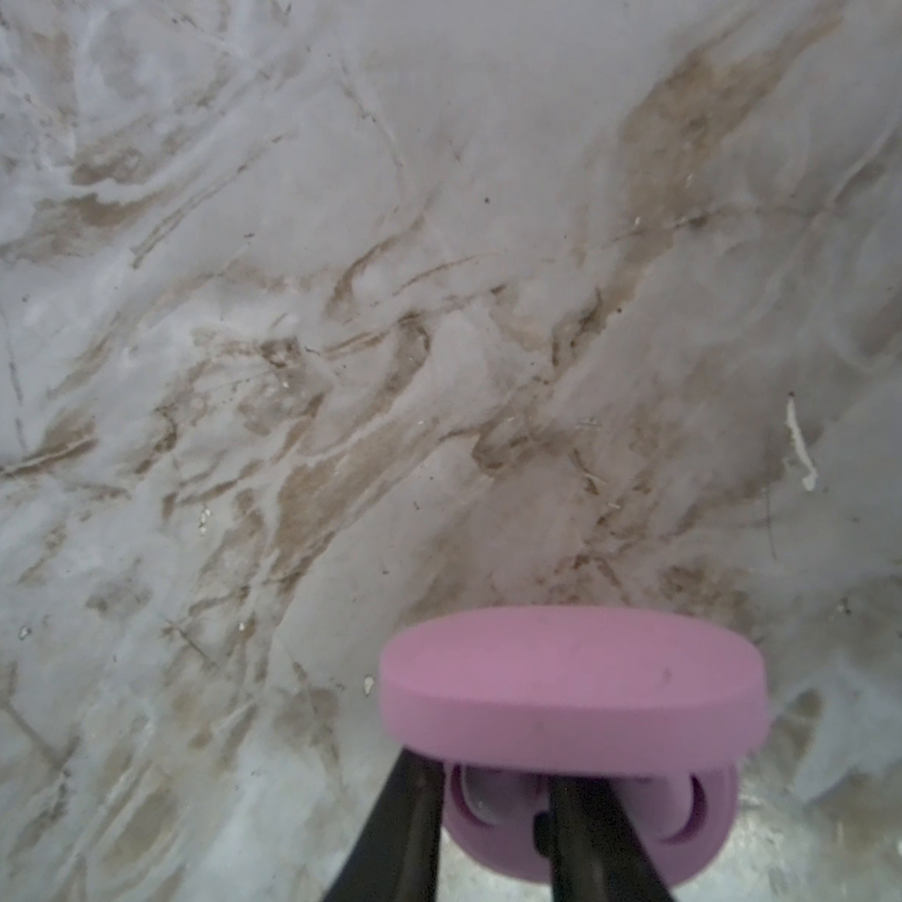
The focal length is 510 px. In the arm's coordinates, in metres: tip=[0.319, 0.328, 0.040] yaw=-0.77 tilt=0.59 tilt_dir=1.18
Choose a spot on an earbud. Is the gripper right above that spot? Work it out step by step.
Earbud: at (499, 801)
Spot straight below the gripper: (513, 688)
Offset right in the picture ≈ 0.001 m
Offset up in the picture ≈ -0.011 m
Picture right, in the arm's axes = (cos(yaw), sin(yaw)) = (cos(-0.77), sin(-0.77)) = (0.718, -0.696)
Picture up, in the arm's axes = (-sin(yaw), cos(yaw)) = (0.696, 0.718)
Move = offset right × picture right + offset up × picture up = 0.001 × (0.718, -0.696) + (-0.011) × (0.696, 0.718) = (-0.007, -0.009) m
New position = tip + move = (0.319, 0.328) + (-0.007, -0.009) = (0.312, 0.319) m
Length of the move = √((-0.007)² + (-0.009)²) = 0.011 m
Lined up (within 0.02 m)? 0.011 < 0.02, so yes
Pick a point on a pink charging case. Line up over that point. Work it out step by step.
Pink charging case: at (567, 686)
Spot straight below the gripper: (513, 688)
Offset right in the picture ≈ 0.017 m
Offset up in the picture ≈ 0.020 m
Picture right, in the arm's axes = (cos(yaw), sin(yaw)) = (cos(-0.77), sin(-0.77)) = (0.718, -0.696)
Picture up, in the arm's axes = (-sin(yaw), cos(yaw)) = (0.696, 0.718)
Move = offset right × picture right + offset up × picture up = 0.017 × (0.718, -0.696) + 0.020 × (0.696, 0.718) = (0.026, 0.003) m
New position = tip + move = (0.319, 0.328) + (0.026, 0.003) = (0.345, 0.331) m
Length of the move = √(0.026² + 0.003²) = 0.026 m
Lined up already (within 0.02 m)? 0.026 ≥ 0.02, so no
